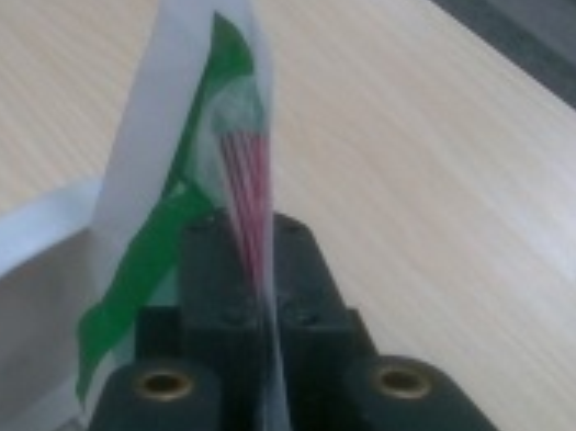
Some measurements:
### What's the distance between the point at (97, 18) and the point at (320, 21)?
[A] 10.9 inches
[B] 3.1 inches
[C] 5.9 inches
C

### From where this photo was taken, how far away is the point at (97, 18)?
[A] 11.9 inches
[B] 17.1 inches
B

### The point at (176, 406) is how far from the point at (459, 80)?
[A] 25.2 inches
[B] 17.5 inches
B

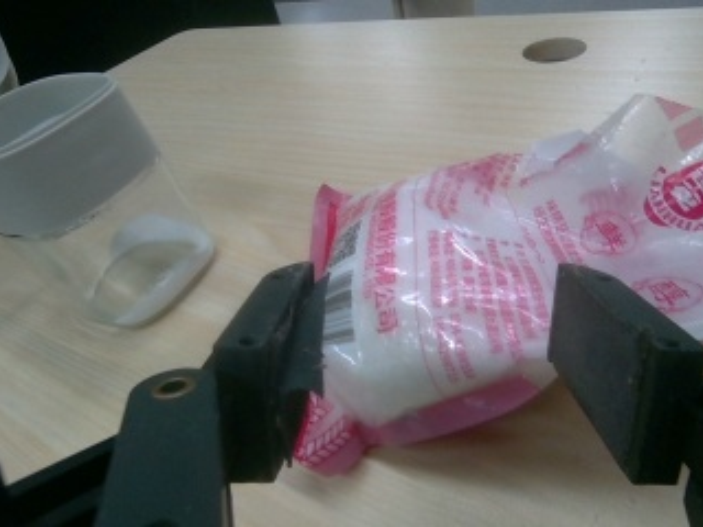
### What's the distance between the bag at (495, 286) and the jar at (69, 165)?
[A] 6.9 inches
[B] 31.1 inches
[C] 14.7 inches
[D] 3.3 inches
A

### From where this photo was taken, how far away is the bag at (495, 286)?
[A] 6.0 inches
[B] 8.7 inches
A

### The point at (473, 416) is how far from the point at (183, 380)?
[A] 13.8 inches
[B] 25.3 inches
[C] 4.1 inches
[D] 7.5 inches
C

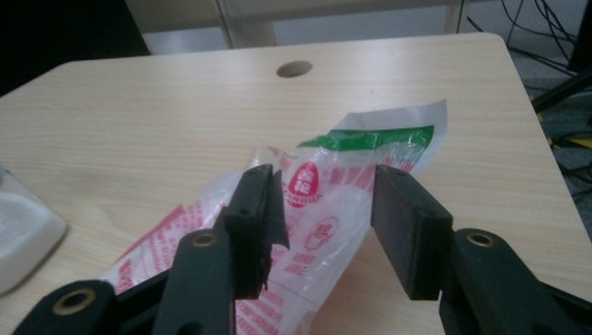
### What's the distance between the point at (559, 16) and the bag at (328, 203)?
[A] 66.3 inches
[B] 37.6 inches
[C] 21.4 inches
A

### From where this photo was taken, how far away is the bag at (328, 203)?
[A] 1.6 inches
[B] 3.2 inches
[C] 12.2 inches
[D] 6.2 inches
D

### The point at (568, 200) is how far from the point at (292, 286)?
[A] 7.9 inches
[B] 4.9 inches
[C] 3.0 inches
A

